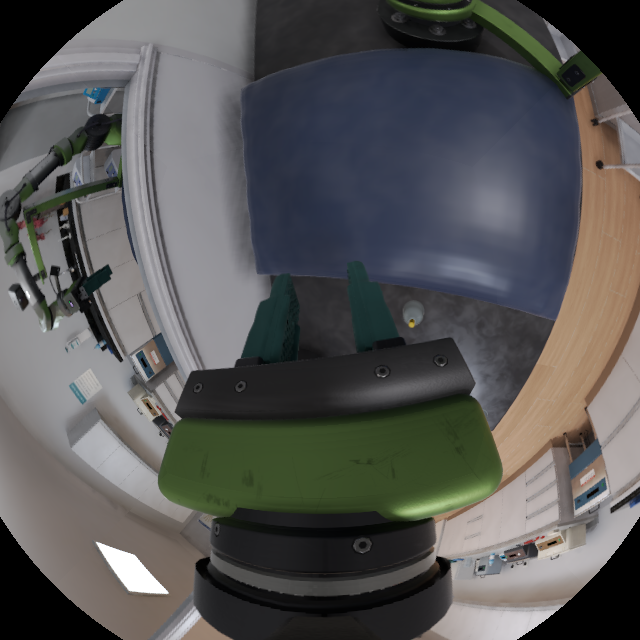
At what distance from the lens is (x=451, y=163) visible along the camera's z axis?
17.2 centimetres

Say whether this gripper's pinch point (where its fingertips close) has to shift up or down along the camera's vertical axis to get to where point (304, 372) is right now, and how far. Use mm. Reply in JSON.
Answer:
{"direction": "down", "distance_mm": 39}

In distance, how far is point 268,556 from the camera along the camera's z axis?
0.92 inches

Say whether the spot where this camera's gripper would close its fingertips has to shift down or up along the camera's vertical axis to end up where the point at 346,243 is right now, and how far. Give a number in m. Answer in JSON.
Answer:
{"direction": "up", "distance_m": 0.077}

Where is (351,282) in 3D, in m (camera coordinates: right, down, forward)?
(0.017, -0.020, 0.120)

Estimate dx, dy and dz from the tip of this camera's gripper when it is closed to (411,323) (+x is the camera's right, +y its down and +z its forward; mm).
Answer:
(145, 29, 189)

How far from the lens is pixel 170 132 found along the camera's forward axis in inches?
7.83

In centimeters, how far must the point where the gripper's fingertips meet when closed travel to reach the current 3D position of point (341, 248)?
16.0

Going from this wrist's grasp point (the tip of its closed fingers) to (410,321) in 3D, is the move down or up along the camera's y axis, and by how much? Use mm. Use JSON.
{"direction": "down", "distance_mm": 26}

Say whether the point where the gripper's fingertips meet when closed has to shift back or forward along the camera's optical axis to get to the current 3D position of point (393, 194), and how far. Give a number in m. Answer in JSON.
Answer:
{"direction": "forward", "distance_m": 0.068}

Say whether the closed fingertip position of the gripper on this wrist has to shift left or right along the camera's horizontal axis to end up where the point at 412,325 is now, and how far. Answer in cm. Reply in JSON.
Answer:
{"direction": "right", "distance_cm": 14.7}

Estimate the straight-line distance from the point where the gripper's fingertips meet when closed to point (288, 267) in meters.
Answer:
0.228

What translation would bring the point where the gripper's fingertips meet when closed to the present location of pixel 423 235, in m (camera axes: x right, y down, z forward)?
(0.119, -0.074, 0.079)

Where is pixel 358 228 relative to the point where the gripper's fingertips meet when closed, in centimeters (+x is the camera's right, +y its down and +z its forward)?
(4.6, -9.0, 11.1)

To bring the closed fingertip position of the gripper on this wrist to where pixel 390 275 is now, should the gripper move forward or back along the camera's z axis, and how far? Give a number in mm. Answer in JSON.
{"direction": "forward", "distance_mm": 140}

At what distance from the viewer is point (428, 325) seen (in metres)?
0.384

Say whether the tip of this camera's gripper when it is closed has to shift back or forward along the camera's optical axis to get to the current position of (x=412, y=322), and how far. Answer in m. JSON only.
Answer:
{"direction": "forward", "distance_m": 0.189}
